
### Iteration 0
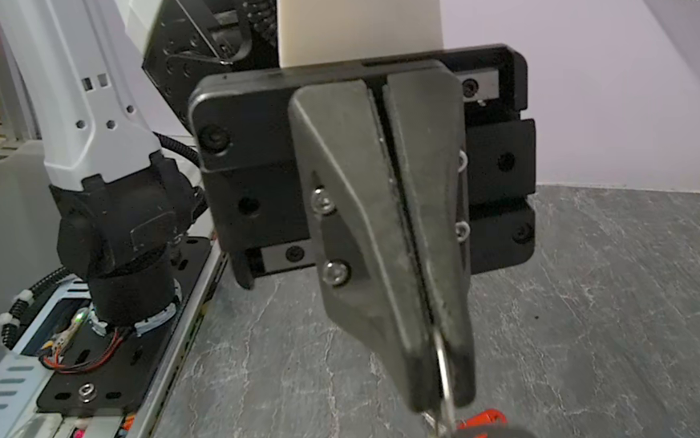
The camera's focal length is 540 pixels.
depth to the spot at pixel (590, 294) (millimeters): 552
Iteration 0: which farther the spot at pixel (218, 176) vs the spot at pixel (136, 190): spot at pixel (136, 190)

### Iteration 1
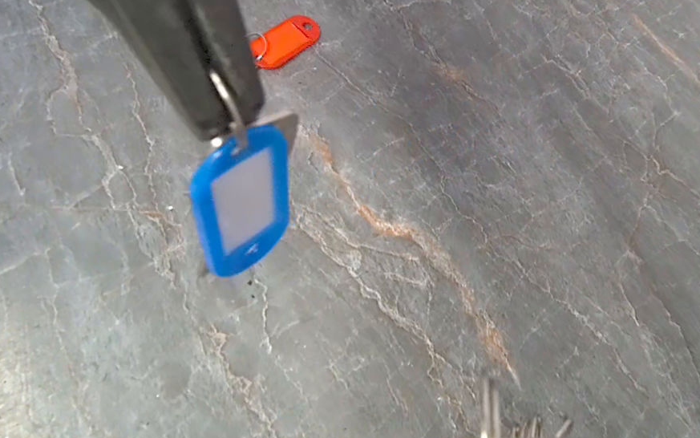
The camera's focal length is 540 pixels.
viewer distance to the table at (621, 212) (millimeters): 307

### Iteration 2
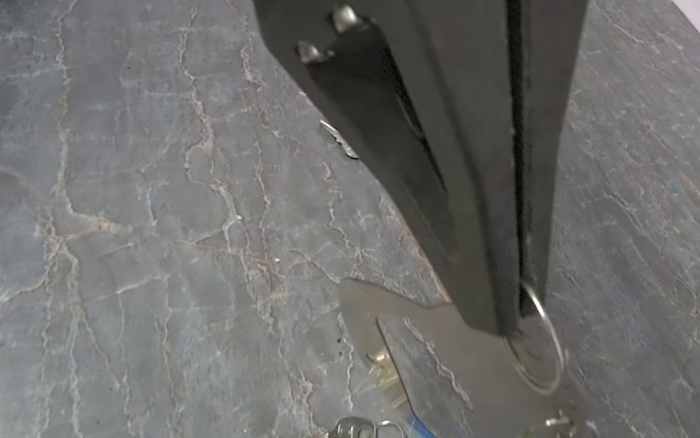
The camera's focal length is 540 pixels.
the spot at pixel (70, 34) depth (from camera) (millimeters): 398
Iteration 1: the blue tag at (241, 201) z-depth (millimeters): 124
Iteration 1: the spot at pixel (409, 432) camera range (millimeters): 259
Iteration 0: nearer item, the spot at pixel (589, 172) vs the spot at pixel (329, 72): spot at pixel (329, 72)
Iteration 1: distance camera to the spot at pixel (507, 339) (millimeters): 275
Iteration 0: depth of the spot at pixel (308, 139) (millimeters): 138
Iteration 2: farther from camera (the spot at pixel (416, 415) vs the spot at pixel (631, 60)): spot at pixel (631, 60)
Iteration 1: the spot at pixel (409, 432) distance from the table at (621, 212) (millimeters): 174
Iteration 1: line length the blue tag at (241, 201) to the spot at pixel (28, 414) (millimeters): 190
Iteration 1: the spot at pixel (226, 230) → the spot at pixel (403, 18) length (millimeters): 277
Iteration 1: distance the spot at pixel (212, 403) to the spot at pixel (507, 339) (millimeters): 140
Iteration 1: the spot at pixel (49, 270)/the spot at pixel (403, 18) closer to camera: spot at pixel (49, 270)
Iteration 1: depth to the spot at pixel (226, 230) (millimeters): 127
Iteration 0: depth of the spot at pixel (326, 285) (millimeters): 164
